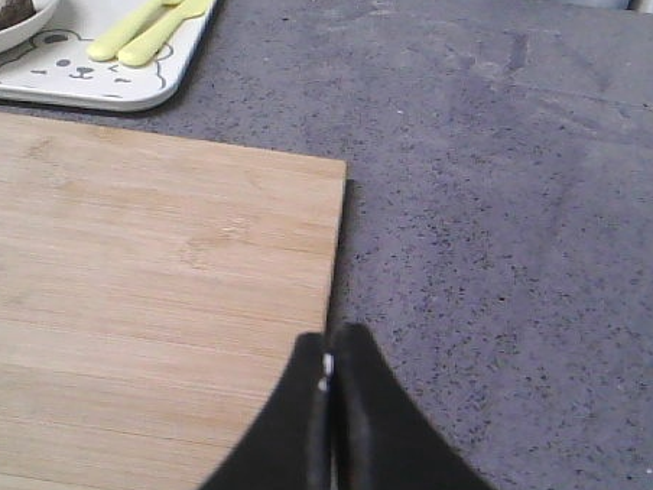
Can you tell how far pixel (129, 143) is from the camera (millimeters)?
roughly 414 millimeters
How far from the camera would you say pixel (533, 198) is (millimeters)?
roughly 438 millimeters
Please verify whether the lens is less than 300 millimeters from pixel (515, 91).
nope
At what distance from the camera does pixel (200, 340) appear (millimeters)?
roughly 310 millimeters
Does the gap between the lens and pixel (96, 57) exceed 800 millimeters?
nope
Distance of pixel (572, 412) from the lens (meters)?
roughly 0.322 meters
